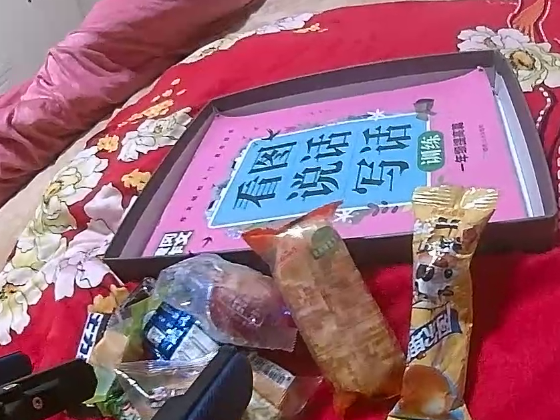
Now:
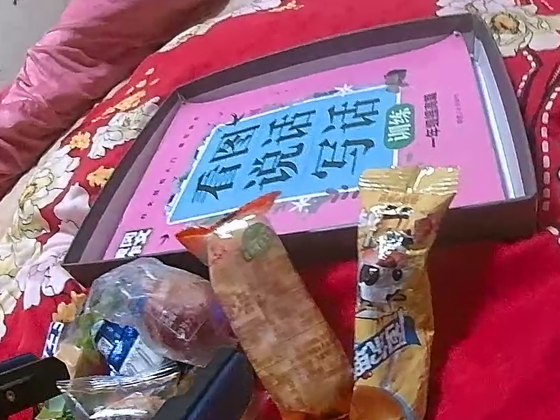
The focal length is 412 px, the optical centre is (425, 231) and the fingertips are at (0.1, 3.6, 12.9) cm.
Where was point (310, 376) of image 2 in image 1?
[366, 359]
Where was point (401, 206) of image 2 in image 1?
[450, 218]
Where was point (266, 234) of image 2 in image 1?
[334, 237]
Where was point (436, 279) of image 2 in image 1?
[476, 280]
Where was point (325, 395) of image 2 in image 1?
[378, 376]
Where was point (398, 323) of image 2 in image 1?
[446, 314]
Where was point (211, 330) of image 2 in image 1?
[272, 320]
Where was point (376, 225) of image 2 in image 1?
[430, 232]
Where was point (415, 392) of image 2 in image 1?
[459, 373]
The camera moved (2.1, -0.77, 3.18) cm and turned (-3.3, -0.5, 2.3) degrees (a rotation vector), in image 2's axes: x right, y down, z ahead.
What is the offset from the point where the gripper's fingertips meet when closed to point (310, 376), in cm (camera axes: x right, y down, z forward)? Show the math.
Match in image 1: (366, 359)
Lens distortion: too large to triangulate
Depth ~ 14.5 cm
Right of the camera ~ -4.3 cm
Down from the camera ~ 5.5 cm
Offset = (right, down, depth) - fingertips = (-4.3, 5.5, 14.5) - (0.1, 3.6, 12.9) = (-4.4, 1.9, 1.6) cm
Between the fingers? no
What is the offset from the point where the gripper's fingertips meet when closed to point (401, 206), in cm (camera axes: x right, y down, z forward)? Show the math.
Match in image 1: (450, 218)
Lens distortion: small
Without the rotation = (450, 218) rotated by (3.3, 0.5, -2.3) degrees = (453, 193)
Parallax in x = 453 - 401 = 52 px
Pixels from centre = 453 - 425 = 28 px
Depth = (focal length * move right - pixels from centre * move ahead) / parallax = (412 * 2.1 - 28 * 3.18) / 52 = (865.2 - 89.04) / 52 = 776.16 / 52 = 14.9 cm
Right of the camera = (x - centre x) * depth / focal length = (401 - 425) * 14.9 / 412 = -0.9 cm
Down from the camera = (y - centre y) * depth / focal length = (206 - 231) * 14.9 / 412 = -0.9 cm
Offset = (right, down, depth) - fingertips = (-0.9, -0.9, 14.9) - (0.1, 3.6, 12.9) = (-1.0, -4.5, 2.0) cm
Between the fingers? no
